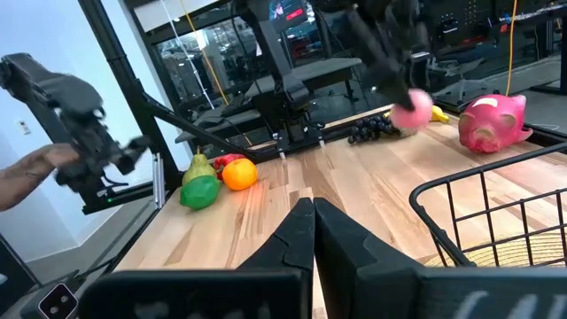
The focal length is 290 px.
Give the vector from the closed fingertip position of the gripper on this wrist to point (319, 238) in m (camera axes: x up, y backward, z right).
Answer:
(-0.005, 0.022, -0.002)

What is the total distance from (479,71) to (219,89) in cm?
311.4

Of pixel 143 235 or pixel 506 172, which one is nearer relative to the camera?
pixel 506 172

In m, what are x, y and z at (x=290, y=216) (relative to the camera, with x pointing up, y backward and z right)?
(-0.017, -0.088, 0.000)

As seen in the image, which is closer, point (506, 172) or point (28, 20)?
point (506, 172)

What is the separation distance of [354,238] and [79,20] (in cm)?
372.9

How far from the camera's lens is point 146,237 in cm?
55.5

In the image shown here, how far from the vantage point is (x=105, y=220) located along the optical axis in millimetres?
3032

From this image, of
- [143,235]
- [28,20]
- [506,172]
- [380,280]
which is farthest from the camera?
[28,20]

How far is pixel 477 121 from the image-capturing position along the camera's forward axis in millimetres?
441

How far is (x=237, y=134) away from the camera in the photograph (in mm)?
1119

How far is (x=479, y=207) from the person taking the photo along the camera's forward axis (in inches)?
14.05

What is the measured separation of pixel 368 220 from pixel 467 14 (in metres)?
2.36

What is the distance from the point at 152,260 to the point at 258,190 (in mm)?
232

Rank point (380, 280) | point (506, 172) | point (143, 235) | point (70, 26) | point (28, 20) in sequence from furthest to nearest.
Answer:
point (70, 26)
point (28, 20)
point (143, 235)
point (506, 172)
point (380, 280)

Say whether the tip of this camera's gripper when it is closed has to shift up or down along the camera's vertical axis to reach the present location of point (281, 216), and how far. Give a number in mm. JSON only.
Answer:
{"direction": "down", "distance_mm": 76}

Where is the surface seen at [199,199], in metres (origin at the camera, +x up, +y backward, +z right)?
(-0.081, -0.582, -0.183)

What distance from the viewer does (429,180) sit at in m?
0.45

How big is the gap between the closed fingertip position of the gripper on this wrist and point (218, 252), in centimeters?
36.9

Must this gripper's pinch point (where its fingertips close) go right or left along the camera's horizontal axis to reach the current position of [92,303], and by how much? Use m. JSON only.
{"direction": "left", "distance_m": 0.035}

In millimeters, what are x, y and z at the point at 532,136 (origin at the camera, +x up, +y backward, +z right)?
(37, -450, 383)

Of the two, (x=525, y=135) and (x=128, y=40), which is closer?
(x=525, y=135)

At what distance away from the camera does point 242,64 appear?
3487mm

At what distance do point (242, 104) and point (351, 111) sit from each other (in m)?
2.53

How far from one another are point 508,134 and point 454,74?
11.390 ft

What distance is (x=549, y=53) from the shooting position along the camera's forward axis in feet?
10.91

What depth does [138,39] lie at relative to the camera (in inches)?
129.91
